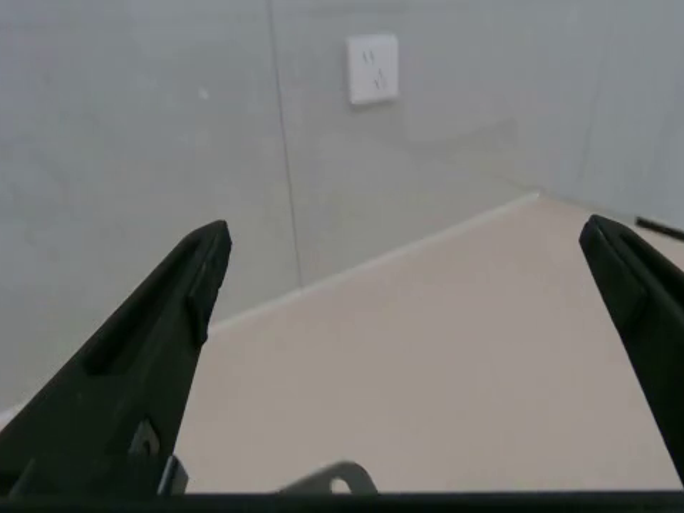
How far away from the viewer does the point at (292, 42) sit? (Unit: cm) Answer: The depth is 55.4 cm.
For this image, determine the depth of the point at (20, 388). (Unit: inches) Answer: 21.9 in or so.
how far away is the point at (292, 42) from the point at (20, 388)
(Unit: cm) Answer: Somewhere around 51.0 cm.
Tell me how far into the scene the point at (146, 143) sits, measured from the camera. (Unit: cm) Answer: Maybe 53.3 cm.
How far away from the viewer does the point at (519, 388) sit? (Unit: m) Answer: Somewhere near 0.566 m.
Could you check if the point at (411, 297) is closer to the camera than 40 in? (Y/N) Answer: Y
